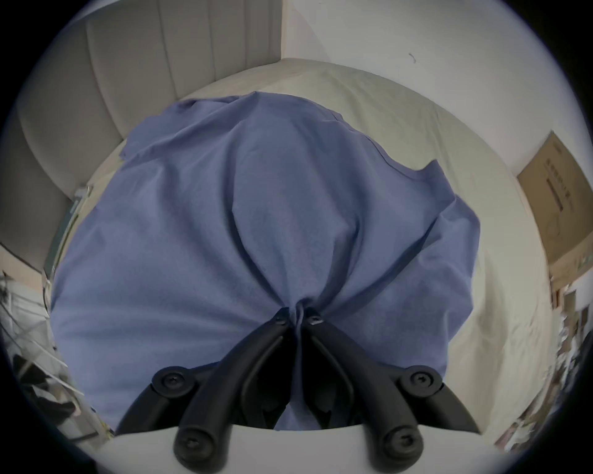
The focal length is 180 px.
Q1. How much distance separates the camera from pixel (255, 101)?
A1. 17.8 cm.

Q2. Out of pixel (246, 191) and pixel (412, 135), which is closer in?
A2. Pixel (246, 191).

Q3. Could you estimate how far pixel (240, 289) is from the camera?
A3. 10.8 cm.

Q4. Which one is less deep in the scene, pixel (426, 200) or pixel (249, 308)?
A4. Pixel (249, 308).

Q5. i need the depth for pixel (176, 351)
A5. 9.1 cm.

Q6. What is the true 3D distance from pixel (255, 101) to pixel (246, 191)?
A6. 14.6 cm.

